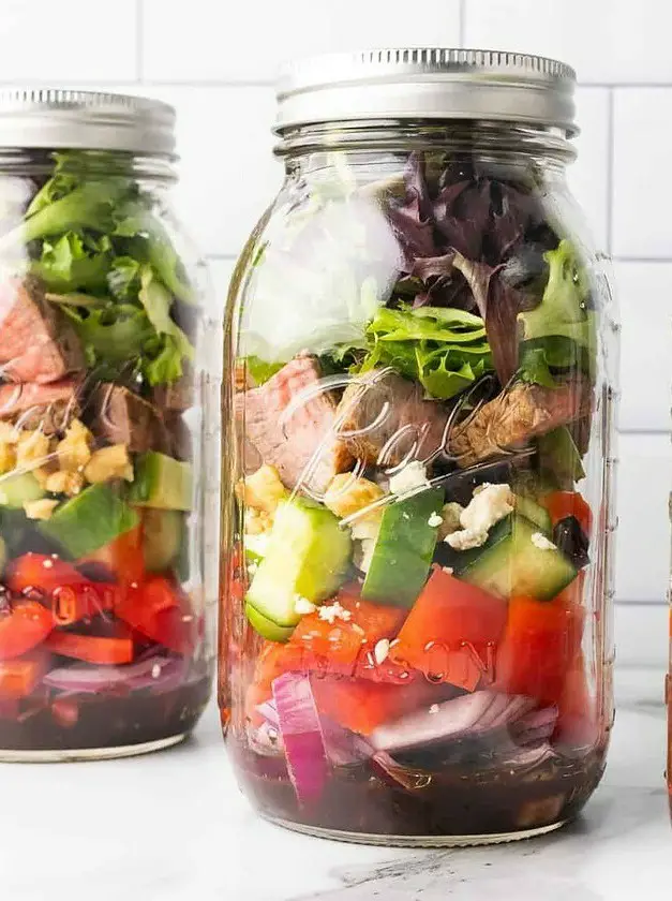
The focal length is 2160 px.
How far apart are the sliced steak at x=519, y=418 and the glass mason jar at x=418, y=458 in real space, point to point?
About 25 mm.
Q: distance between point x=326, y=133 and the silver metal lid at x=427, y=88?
About 32 mm.
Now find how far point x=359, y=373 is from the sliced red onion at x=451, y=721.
About 82 mm.
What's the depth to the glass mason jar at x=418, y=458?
About 489 mm.
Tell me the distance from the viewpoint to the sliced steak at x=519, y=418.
About 491 mm.
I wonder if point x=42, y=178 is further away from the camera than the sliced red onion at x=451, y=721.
Yes.
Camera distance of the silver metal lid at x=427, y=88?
About 491 mm.
